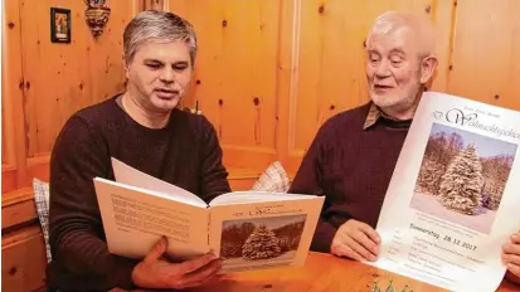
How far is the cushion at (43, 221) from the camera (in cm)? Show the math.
Edges: (45, 181), (48, 263)
True size ≈ 25.1 cm
Size in pixels = sqrt((48 - 45)^2 + (263 - 181)^2) = 82 px
Focal length ≈ 590 px
Depth = focal length * true size / size in pixels = 590 * 25.1 / 82 = 180.6 cm
